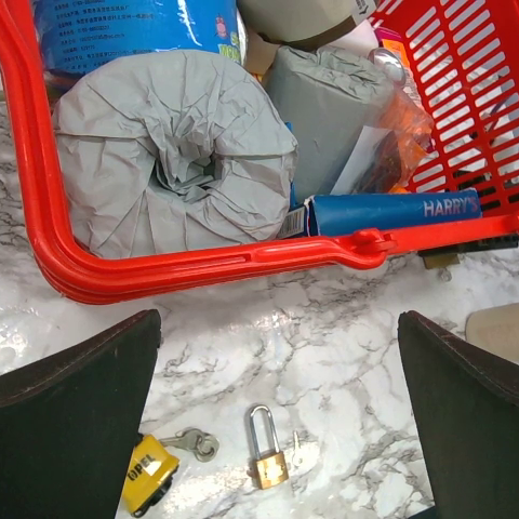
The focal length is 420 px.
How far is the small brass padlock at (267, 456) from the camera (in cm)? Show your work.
True span ≈ 7.4 cm
Opposite edges: (255, 406), (275, 485)
Span in pixels = sqrt((275 - 255)^2 + (485 - 406)^2) = 81 px
Distance from the camera = focal length * true span / span in pixels = 420 * 7.4 / 81 = 38.4 cm
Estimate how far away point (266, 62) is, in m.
0.400
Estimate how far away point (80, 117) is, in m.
0.175
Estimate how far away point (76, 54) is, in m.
0.202
